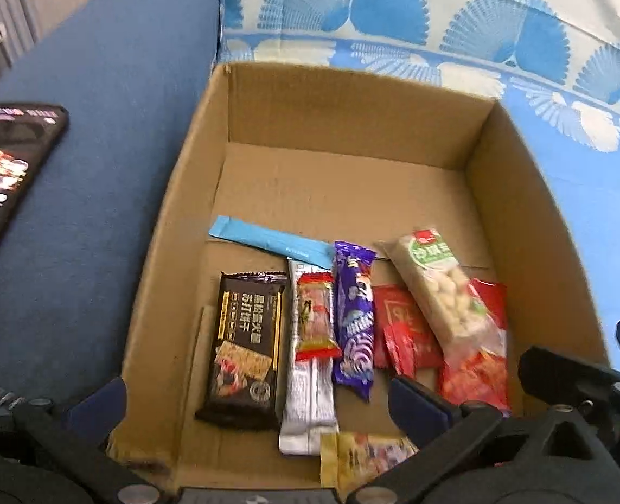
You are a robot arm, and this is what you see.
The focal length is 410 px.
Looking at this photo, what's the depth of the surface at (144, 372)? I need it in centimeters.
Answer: I'd say 18.6 centimeters.
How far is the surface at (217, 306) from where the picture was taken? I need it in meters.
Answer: Around 0.303 meters.
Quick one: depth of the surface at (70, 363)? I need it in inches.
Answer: Looks like 6.9 inches.
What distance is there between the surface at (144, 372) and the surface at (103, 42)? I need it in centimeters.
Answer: That's roughly 30.9 centimeters.
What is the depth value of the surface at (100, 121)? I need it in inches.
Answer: It's about 9.7 inches away.
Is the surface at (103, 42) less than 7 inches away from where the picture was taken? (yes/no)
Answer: No
